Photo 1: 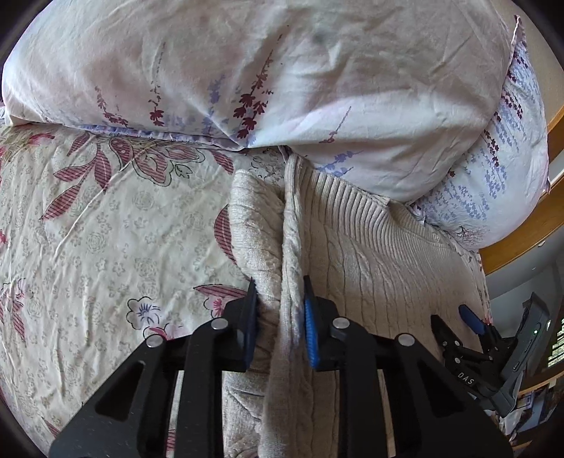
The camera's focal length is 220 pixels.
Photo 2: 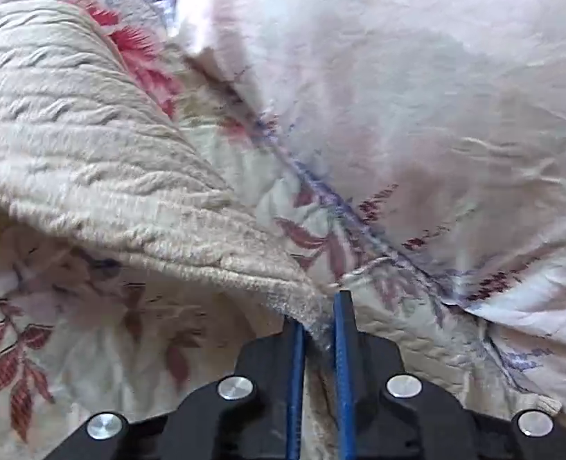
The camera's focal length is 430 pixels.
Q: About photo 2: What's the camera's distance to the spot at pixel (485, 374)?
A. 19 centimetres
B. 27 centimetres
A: B
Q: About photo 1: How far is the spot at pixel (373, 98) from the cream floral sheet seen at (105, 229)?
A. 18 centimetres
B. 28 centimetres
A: A
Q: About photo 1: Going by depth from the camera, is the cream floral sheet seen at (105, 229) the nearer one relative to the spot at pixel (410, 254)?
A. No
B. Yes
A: B
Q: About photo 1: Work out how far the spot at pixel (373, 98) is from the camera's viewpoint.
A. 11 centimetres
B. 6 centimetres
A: A
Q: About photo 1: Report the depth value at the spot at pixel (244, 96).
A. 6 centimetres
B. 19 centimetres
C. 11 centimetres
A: C
